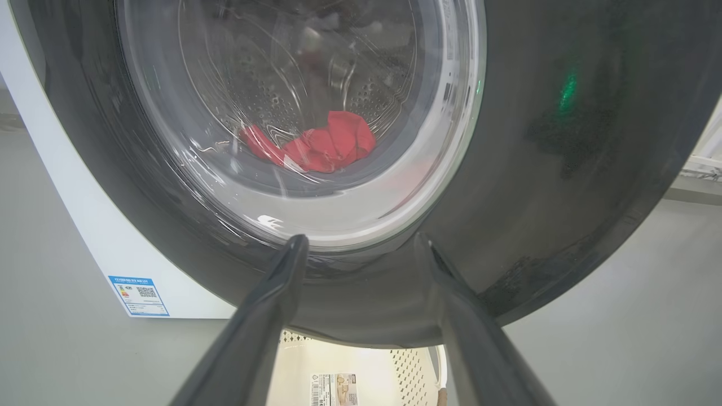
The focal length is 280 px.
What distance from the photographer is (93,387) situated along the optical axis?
1.216 feet

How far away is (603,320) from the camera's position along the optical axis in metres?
0.727

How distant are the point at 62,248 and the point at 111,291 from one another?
0.540 feet

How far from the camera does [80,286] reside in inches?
18.77

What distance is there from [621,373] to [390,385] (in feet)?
1.880

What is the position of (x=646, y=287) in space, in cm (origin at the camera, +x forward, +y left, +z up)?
(88.2, -96.4, -24.4)

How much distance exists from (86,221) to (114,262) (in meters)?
0.076

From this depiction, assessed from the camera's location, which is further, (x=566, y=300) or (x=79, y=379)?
(x=566, y=300)

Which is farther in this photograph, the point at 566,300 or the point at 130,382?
the point at 566,300

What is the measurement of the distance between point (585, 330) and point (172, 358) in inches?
36.30

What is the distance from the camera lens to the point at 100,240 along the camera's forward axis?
370 mm

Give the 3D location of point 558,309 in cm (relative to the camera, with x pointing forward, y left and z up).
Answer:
(72.0, -52.6, -25.3)

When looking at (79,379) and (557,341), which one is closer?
(79,379)

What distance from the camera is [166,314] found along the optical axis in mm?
475

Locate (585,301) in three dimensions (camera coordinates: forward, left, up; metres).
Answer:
(0.770, -0.646, -0.249)

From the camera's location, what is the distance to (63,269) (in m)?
0.490

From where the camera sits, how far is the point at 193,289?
1.459 ft

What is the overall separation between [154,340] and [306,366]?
10.17 inches

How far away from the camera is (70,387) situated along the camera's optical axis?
14.29 inches

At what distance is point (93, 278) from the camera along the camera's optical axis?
49.5cm

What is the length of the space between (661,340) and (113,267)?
1.269 metres
